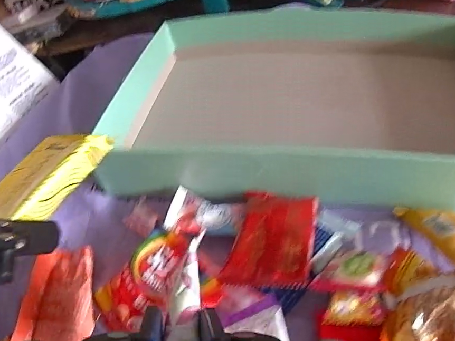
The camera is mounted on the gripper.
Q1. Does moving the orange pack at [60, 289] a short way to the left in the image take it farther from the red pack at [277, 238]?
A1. yes

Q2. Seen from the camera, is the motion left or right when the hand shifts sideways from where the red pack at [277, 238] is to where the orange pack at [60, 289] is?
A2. left

